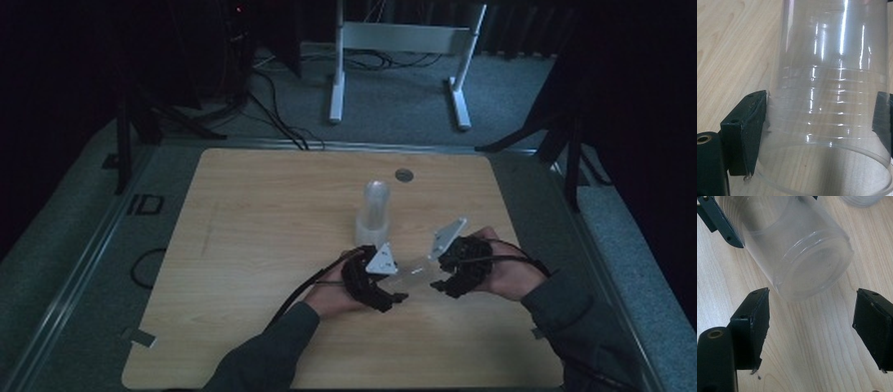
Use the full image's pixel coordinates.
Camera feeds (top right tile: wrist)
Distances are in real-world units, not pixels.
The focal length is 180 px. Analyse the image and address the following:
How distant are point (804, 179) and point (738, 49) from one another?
0.174 m

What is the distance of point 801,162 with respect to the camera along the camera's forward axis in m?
0.142

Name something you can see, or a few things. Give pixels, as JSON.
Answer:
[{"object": "clear plastic cup", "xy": [829, 101]}]

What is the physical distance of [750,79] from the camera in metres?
0.200

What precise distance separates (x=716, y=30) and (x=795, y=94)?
22.5 cm

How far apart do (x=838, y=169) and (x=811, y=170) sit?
0.021 m

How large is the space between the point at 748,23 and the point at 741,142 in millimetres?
231

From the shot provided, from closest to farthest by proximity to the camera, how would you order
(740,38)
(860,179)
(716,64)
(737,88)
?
(860,179), (737,88), (716,64), (740,38)

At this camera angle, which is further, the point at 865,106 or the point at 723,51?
the point at 723,51

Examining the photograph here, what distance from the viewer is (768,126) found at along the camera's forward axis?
0.093m

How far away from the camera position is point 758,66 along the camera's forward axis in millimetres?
210

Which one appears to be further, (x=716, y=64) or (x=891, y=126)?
(x=716, y=64)

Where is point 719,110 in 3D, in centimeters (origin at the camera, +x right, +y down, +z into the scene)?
(-7.5, 1.3, 18.1)

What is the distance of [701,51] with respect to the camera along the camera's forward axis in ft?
0.770

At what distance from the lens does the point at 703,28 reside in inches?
10.31

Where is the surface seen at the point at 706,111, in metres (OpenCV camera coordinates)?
(-0.089, 0.013, 0.182)

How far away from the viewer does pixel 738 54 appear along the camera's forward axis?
224 millimetres

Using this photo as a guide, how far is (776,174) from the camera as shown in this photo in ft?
0.407
